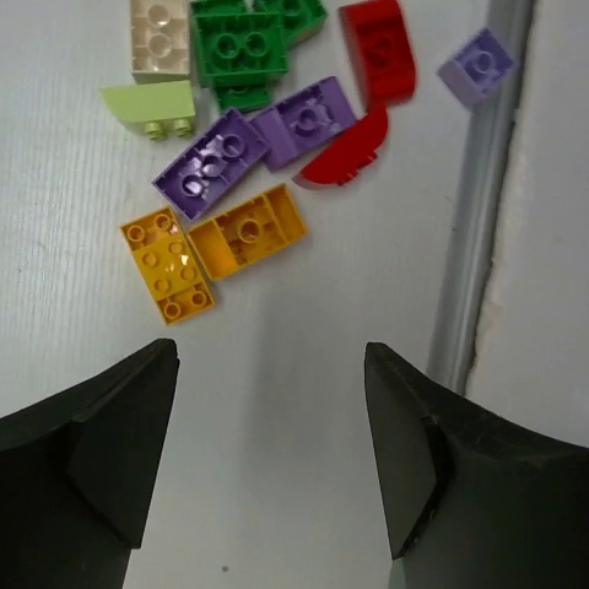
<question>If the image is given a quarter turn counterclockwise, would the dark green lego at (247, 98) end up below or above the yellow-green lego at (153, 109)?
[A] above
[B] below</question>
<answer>[A]</answer>
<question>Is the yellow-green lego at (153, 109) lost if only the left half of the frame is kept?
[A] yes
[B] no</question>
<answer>[B]</answer>
